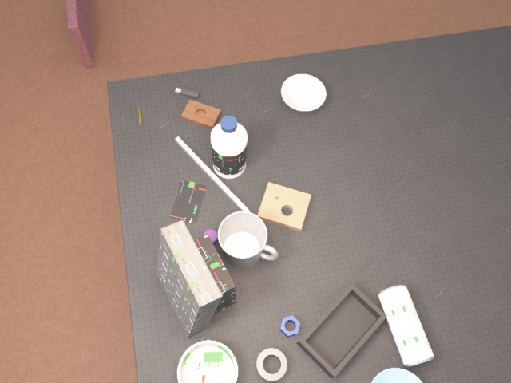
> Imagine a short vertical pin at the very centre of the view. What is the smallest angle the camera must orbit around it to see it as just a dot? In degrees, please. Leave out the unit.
25
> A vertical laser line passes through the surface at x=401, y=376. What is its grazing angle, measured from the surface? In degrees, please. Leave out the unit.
47
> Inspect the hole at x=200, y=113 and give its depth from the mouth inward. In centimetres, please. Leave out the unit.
0.8
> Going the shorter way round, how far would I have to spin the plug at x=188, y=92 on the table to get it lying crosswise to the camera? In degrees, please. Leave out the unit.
15
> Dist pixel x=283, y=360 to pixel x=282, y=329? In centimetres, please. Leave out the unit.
5.3
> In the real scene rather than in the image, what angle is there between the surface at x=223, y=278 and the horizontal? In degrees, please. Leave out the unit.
0
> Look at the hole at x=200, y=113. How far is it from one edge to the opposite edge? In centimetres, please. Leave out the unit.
2.3
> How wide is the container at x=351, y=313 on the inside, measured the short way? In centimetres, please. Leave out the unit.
6.7
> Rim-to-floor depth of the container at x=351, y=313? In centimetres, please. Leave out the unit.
2.6
